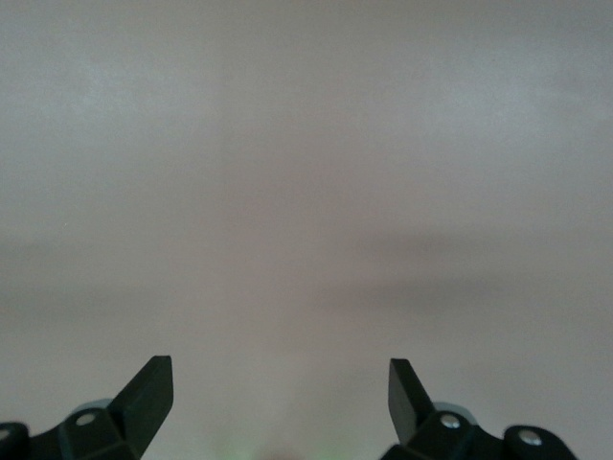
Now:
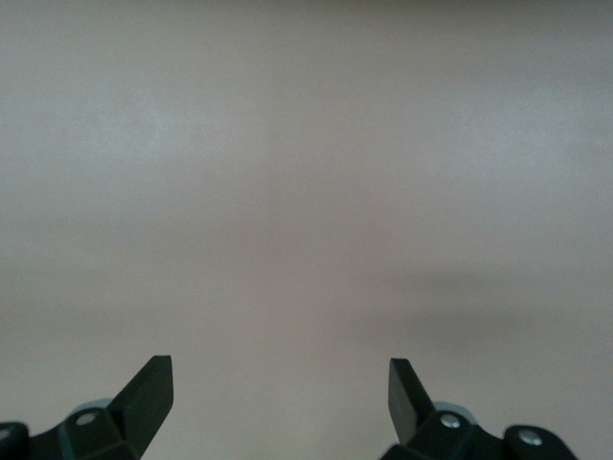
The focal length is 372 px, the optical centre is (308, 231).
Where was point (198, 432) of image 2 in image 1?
hidden
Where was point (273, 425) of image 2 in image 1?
[238, 398]
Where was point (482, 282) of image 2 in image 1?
[450, 246]
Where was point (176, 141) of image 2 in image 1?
[115, 97]
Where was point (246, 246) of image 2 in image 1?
[200, 214]
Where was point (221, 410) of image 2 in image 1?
[183, 386]
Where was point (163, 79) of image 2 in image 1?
[93, 23]
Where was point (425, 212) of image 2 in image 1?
[392, 173]
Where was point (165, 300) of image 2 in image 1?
[114, 274]
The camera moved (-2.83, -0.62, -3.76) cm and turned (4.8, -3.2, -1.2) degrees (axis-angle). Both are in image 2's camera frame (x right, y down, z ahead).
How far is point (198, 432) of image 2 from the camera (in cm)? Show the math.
Match in image 1: hidden, so can't triangulate
Depth by eye: about 62.4 cm
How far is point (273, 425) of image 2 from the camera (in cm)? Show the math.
Match in image 1: (238, 398)
Lens distortion: small
Corrected for the turn = (238, 398) rotated by (-4.8, 3.2, 1.2) degrees = (253, 434)
Shift in x = 253 - 273 = -20 px
Pixels from centre = 253 - 308 = -55 px
Depth = (focal length * move right - pixels from centre * move ahead) / shift = (372 * (-2.83) - (-55) * (-3.76)) / (-20) = (-1052.76 - 206.8) / (-20) = -1259.56 / (-20) = 63.0 cm
